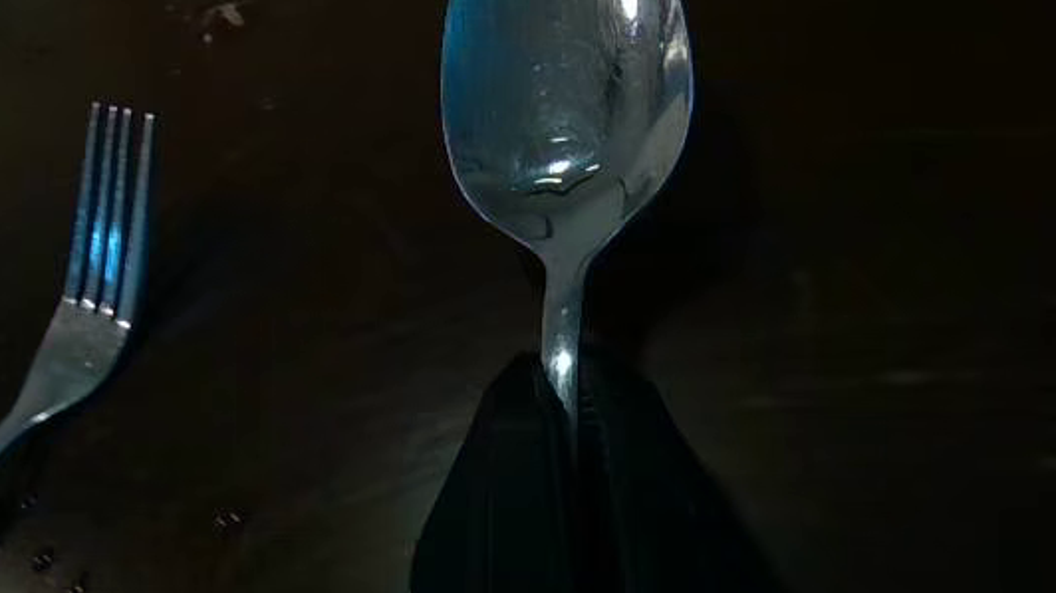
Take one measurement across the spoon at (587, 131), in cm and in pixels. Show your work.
Actual span ~ 3.8 cm
Endpoints: (443, 131), (685, 131)
Apparent span = 685 - 443 = 242 px
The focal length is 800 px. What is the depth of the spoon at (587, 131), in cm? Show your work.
Depth = focal length * actual span / apparent span = 800 * 3.8 / 242 = 12.6 cm
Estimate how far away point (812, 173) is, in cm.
12.6
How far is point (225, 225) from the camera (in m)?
0.16
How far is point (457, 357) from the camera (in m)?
0.13
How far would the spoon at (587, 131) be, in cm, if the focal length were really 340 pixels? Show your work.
Depth = focal length * actual span / apparent span = 340 * 3.8 / 242 = 5.3 cm
